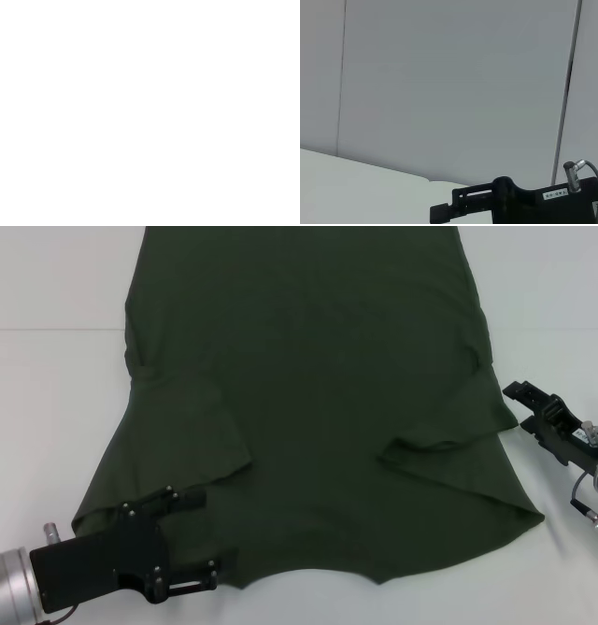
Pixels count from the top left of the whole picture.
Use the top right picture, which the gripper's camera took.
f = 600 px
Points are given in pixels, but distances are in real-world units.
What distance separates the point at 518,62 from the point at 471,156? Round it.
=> 16 cm
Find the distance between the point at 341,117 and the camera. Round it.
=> 101 cm
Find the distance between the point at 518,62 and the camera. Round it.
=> 88 cm
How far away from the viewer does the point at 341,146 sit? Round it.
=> 101 cm
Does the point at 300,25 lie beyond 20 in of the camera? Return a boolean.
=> true
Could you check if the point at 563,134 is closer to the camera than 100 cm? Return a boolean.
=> true
